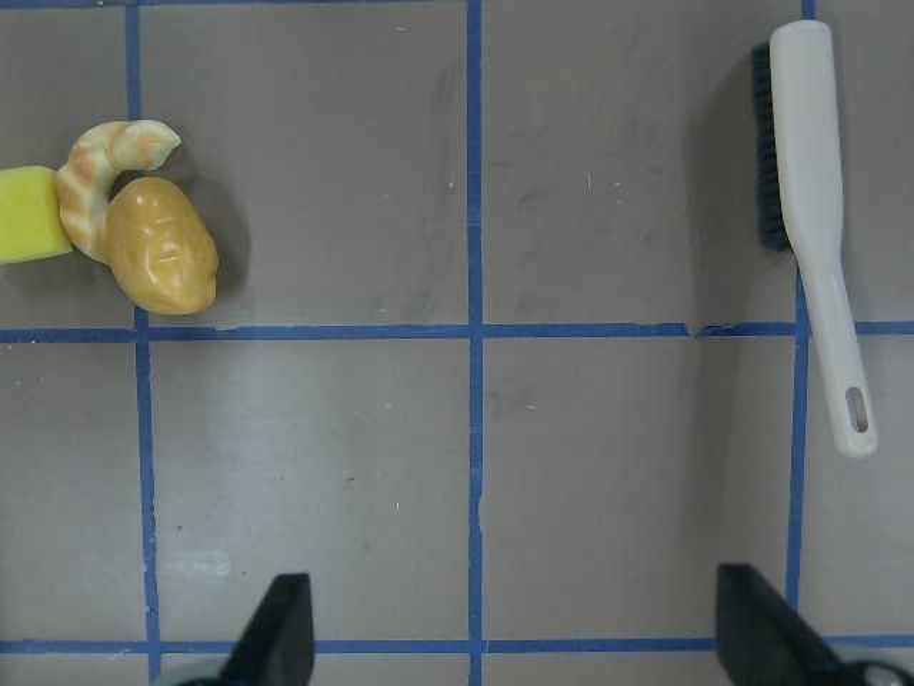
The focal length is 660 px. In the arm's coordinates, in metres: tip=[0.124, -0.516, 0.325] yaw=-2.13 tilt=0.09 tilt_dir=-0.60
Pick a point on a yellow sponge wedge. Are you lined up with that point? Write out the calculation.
Yellow sponge wedge: at (33, 235)
Spot straight below the gripper: (479, 419)
Gap right in the picture ≈ -0.304 m
Gap up in the picture ≈ 0.137 m
Picture right, in the arm's axes = (cos(yaw), sin(yaw)) = (cos(-2.13), sin(-2.13)) = (-0.531, -0.848)
Picture up, in the arm's axes = (-sin(yaw), cos(yaw)) = (0.848, -0.531)
Move = gap right × picture right + gap up × picture up = -0.304 × (-0.531, -0.848) + 0.137 × (0.848, -0.531) = (0.278, 0.185) m
Goal = tip + move = (0.124, -0.516) + (0.278, 0.185) = (0.402, -0.331) m
Distance to move = √(0.278² + 0.185²) = 0.334 m
Lined up (within 0.02 m)? 0.334 ≥ 0.02, so no
